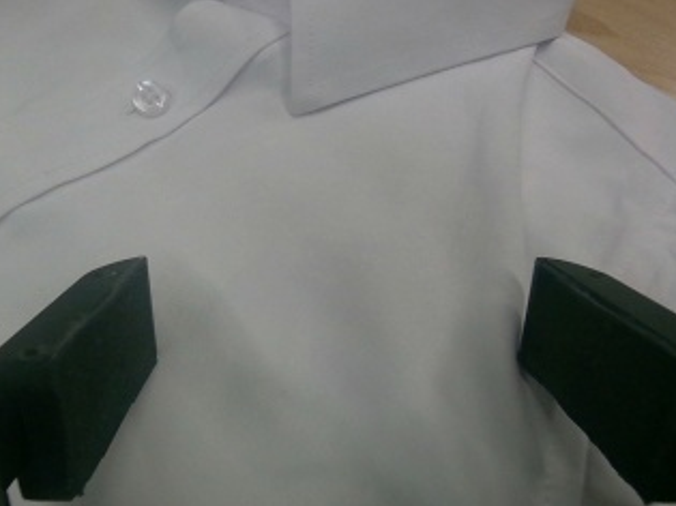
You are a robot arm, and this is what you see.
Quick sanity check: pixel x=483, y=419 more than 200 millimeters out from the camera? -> Nope
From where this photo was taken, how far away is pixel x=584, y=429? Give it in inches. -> The depth is 3.0 inches.
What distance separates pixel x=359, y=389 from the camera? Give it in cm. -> Its depth is about 9.6 centimeters.
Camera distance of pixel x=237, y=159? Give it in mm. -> Roughly 119 millimeters.
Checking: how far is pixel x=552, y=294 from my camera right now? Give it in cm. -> It's roughly 8.1 centimeters from the lens.
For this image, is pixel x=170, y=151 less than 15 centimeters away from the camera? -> Yep
